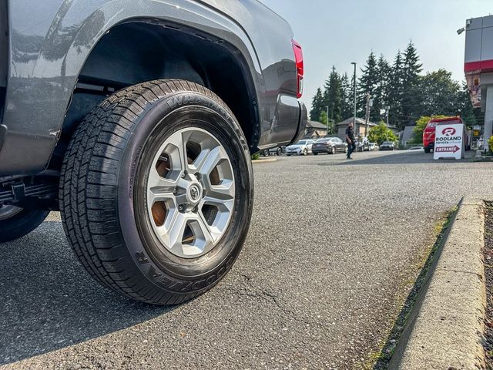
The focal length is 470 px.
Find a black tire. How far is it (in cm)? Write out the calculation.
Location: (124, 196)
Edge pixels: (139, 299), (153, 82)
Size in pixels = √((153 - 139)² + (299 - 82)²) = 217 px
Actual size ≈ 68.6 cm
Distance from the camera = focal length · actual size / size in pixels = 470 · 68.6 / 217 = 148.6 cm
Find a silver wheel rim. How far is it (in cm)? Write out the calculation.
Location: (190, 193)
Edge pixels: (187, 257), (193, 128)
Size in pixels = √((193 - 187)² + (257 - 128)²) = 129 px
Actual size ≈ 47.3 cm
Distance from the camera = focal length · actual size / size in pixels = 470 · 47.3 / 129 = 172.3 cm
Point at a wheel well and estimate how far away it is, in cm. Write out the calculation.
Location: (156, 63)
Edge pixels: (79, 75), (247, 68)
Size in pixels = √((247 - 79)² + (75 - 68)²) = 168 px
Actual size ≈ 66.3 cm
Distance from the camera = focal length · actual size / size in pixels = 470 · 66.3 / 168 = 185.5 cm
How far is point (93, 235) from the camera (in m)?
1.40
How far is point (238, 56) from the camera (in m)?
1.89
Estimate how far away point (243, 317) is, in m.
1.54
